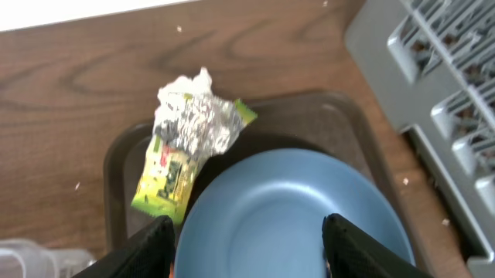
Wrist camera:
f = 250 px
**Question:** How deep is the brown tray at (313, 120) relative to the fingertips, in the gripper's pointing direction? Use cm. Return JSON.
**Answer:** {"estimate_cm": 21.9}

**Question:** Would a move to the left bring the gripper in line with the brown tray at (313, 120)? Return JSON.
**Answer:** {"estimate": false}

